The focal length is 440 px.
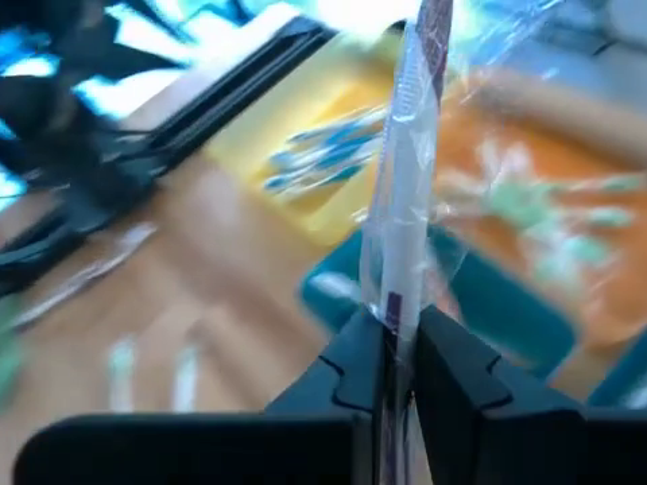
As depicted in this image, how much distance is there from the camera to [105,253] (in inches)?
21.40

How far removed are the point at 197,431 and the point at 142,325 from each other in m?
0.478

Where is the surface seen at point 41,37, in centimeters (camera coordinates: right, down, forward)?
(-19.4, -14.2, 31.4)

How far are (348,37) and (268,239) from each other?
0.955 feet

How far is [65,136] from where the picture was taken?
50.5 centimetres

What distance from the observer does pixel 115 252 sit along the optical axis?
1.772 feet

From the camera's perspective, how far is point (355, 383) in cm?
6.5

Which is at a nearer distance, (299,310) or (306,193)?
(299,310)

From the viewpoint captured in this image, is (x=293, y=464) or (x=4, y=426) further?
(x=4, y=426)

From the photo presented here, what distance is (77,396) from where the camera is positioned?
0.448 m

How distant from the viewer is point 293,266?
0.455 meters

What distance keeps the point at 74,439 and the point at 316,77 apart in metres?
0.571

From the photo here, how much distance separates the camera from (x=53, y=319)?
515 mm

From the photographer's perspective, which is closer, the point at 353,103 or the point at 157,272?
the point at 157,272

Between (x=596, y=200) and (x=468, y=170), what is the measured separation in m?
0.122

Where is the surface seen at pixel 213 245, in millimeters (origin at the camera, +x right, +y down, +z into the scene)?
(-122, 4, 503)

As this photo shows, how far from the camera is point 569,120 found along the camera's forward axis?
407 mm
